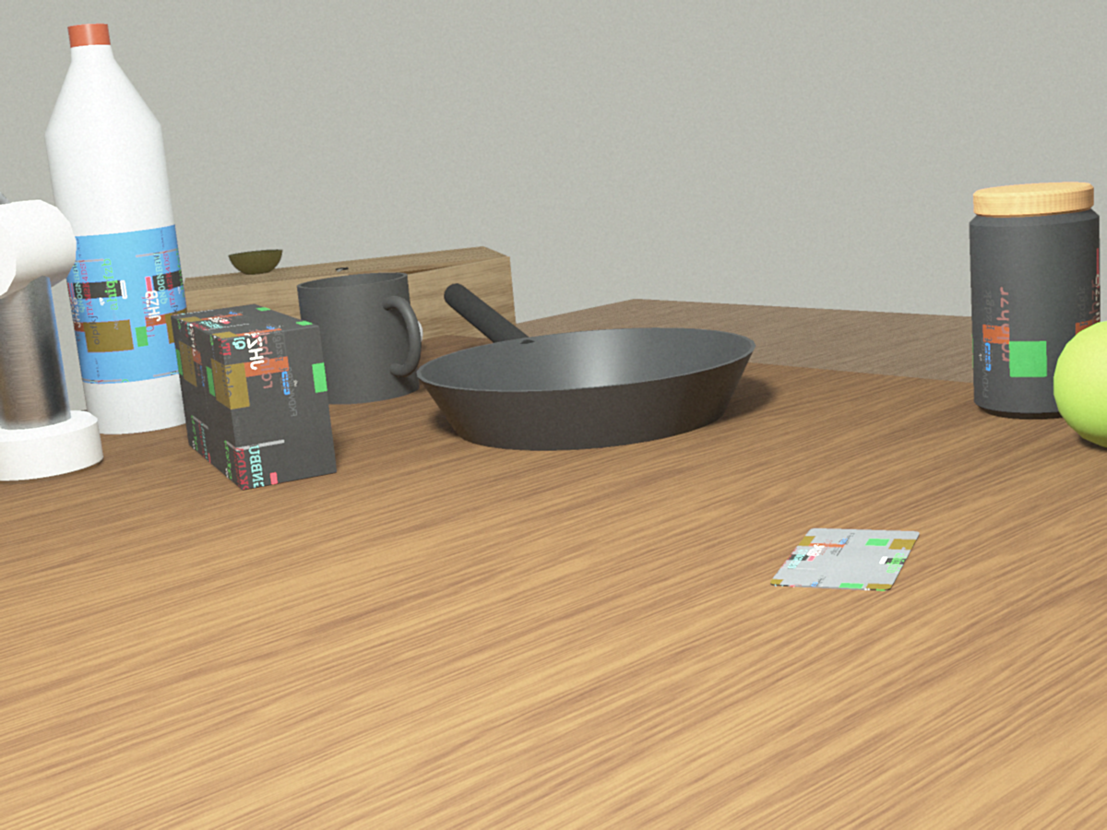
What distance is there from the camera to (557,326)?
6.735 metres

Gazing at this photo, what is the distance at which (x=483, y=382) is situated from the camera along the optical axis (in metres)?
1.103

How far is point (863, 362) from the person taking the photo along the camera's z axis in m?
5.220

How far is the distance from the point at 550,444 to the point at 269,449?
0.589 ft

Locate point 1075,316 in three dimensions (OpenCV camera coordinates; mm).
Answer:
(323, -61, 900)

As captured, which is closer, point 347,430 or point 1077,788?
point 1077,788

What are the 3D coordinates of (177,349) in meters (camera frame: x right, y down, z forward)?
(-0.270, -0.047, 1.044)

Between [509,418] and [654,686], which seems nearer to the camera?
[654,686]

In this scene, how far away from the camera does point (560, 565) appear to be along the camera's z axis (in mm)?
711

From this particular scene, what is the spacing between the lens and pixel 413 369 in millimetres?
1159

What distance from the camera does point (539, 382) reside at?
1128mm

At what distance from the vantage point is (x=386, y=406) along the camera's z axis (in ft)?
3.780

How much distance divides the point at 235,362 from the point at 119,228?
0.265 metres

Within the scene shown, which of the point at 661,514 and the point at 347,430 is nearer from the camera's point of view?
the point at 661,514

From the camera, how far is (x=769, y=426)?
38.02 inches

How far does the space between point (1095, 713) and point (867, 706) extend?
0.251ft

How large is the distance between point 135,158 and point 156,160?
0.82 inches

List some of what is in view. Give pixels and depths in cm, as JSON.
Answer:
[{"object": "pan", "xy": [577, 368], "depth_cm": 113.6}, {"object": "box", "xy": [255, 394], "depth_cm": 91.1}]
